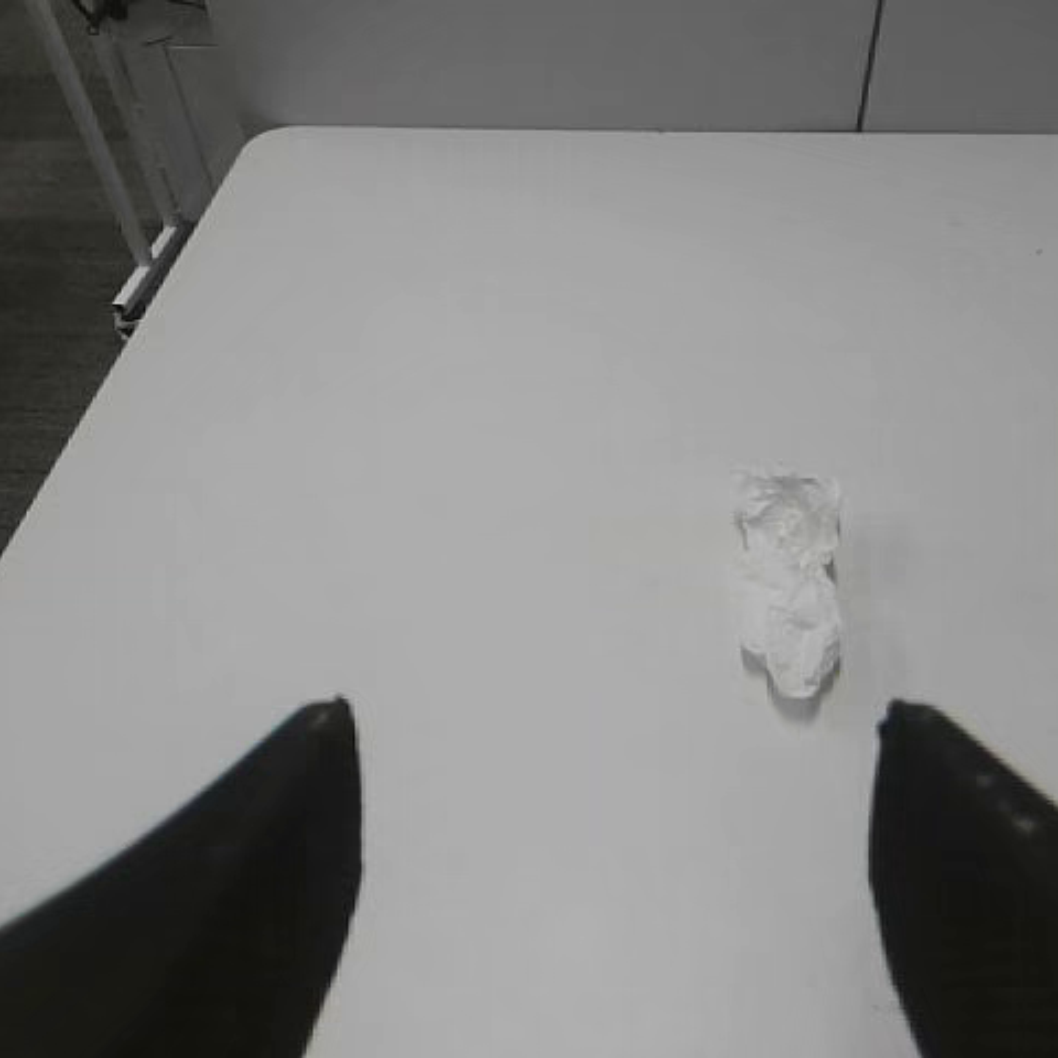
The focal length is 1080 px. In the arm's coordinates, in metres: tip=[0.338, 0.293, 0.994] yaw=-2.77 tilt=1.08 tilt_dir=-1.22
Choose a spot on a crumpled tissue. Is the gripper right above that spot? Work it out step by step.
Crumpled tissue: at (790, 578)
Going straight down, the gripper lands: below the image
Gap right in the image ≈ 0.079 m
Gap up in the image ≈ 0.196 m
Image right, in the arm's axes = (cos(yaw), sin(yaw)) = (cos(-2.77), sin(-2.77)) = (-0.932, -0.363)
Image up, in the arm's axes = (-sin(yaw), cos(yaw)) = (0.363, -0.932)
Move = gap right × image right + gap up × image up = 0.079 × (-0.932, -0.363) + 0.196 × (0.363, -0.932) = (-0.002, -0.211) m
Target = tip + move = (0.338, 0.293) + (-0.002, -0.211) = (0.336, 0.082) m
Length of the move = √((-0.002)² + (-0.211)²) = 0.211 m
Lined up (within 0.02 m)? 0.211 ≥ 0.02, so no
